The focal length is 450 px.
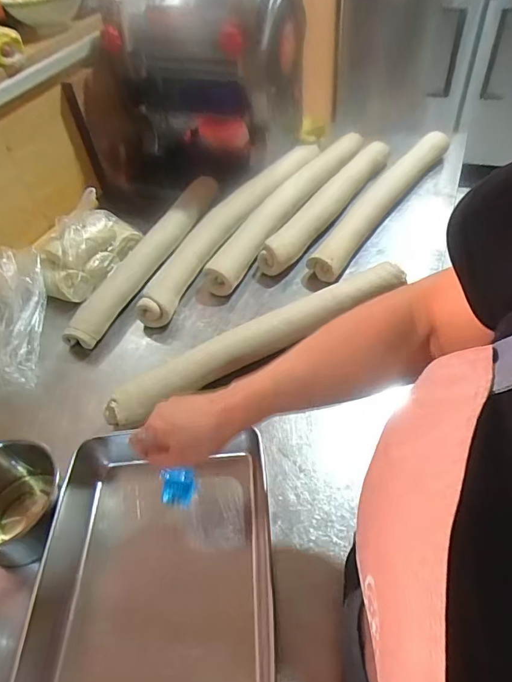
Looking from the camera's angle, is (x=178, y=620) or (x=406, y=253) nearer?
(x=178, y=620)

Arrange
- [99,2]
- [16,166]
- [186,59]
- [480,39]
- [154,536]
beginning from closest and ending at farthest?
[154,536]
[16,166]
[186,59]
[99,2]
[480,39]

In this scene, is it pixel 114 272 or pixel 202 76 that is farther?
pixel 202 76

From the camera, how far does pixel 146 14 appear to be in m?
0.799

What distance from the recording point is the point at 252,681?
0.429 m

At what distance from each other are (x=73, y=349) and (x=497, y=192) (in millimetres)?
658

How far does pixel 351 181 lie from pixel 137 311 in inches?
23.54

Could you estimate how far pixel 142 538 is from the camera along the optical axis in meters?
0.535

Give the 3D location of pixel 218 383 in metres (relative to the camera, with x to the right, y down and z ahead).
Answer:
(-0.056, 0.063, 0.661)

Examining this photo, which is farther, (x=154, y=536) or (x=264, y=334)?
(x=264, y=334)

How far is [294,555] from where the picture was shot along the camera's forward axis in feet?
1.659

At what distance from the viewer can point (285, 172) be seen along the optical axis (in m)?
1.030

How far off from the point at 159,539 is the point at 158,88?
95.5cm

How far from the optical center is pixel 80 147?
0.929 m

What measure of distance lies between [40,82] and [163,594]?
0.854 meters

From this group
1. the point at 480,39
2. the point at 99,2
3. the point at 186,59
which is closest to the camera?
the point at 186,59

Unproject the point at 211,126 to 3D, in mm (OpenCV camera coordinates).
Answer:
(-111, -536, 1117)

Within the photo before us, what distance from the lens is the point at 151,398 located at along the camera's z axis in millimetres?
619

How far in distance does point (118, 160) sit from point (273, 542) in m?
0.860

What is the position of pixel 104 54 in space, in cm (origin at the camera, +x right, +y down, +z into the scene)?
(-29.3, -55.3, 86.2)

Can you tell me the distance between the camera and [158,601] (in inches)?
19.23

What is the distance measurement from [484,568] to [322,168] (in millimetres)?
1039

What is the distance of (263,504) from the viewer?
542 mm
